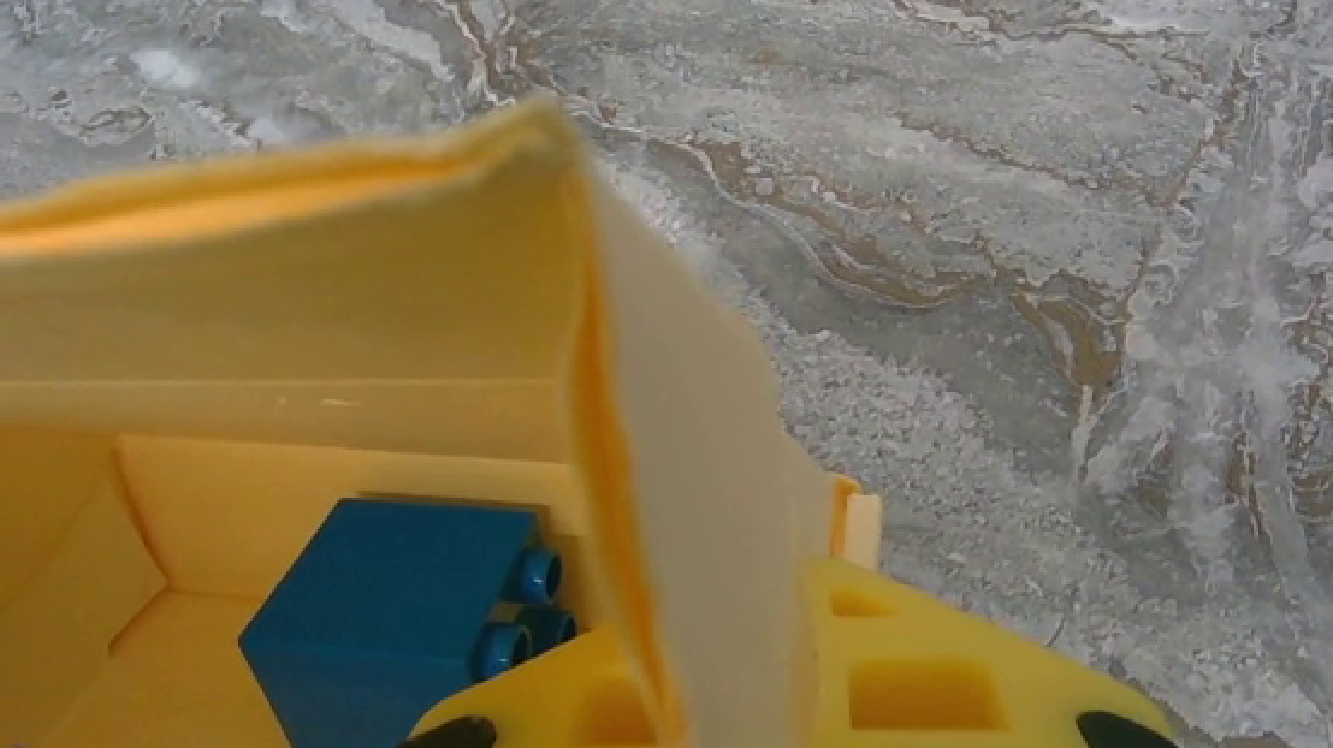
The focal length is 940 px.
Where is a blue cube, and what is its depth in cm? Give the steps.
Position in the image: (376, 628)
Edges: (270, 698), (525, 512)
Apparent size = sqrt((525 - 270)^2 + (698 - 512)^2) = 316 px
Real size ≈ 4.9 cm
Depth = focal length * real size / apparent size = 940 * 4.9 / 316 = 14.6 cm
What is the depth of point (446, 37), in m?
0.30
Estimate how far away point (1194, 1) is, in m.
0.27
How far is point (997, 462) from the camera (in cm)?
19.5
